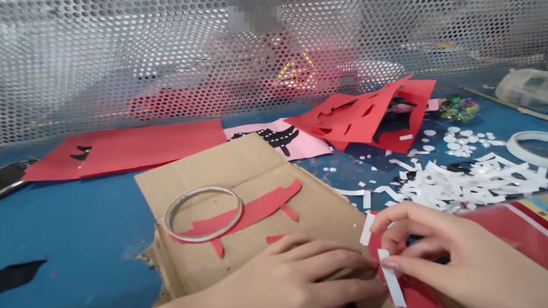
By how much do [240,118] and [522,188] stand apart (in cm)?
44.9

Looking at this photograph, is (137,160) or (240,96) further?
(240,96)

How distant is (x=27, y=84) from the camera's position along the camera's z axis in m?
0.54

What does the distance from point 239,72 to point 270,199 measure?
402 millimetres

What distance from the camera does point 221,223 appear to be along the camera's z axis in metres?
0.29

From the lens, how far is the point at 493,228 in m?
0.24

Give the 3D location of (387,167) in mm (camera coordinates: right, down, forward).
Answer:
(157, 23, 347)

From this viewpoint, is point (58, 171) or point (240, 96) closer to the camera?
point (58, 171)

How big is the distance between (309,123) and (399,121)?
162 millimetres

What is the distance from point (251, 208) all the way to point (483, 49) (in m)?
0.75

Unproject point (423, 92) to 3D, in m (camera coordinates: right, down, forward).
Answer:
(0.217, -0.118, 0.348)

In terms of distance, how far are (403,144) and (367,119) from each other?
0.258 ft

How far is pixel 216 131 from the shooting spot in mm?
481

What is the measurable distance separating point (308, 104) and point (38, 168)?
0.47 metres

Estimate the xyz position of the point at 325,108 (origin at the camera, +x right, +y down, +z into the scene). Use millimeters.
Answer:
(101, -116, 483)

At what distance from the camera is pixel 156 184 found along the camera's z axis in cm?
34.7

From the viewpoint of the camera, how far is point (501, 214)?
257mm

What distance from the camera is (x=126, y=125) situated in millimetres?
534

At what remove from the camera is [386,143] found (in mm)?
382

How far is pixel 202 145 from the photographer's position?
44.7 centimetres
